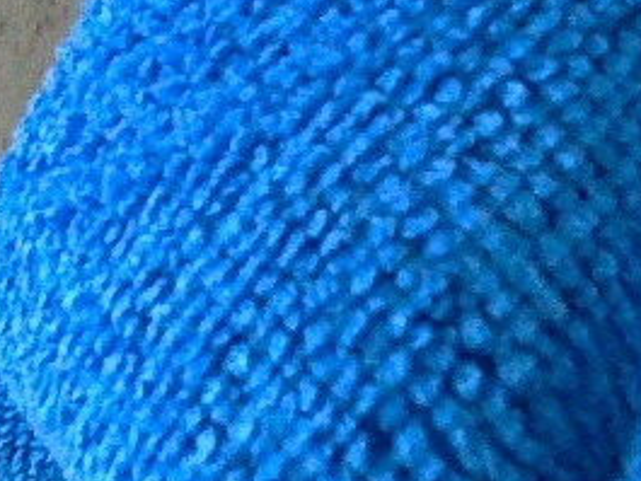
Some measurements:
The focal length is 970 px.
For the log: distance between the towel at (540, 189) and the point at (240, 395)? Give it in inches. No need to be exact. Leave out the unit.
1
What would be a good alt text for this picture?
Close-up of a bright blue, nubby, textured fabric.
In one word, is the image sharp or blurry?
Blurry
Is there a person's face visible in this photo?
No, there isn't.
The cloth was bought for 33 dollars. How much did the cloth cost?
The cloth cost 33 dollars.
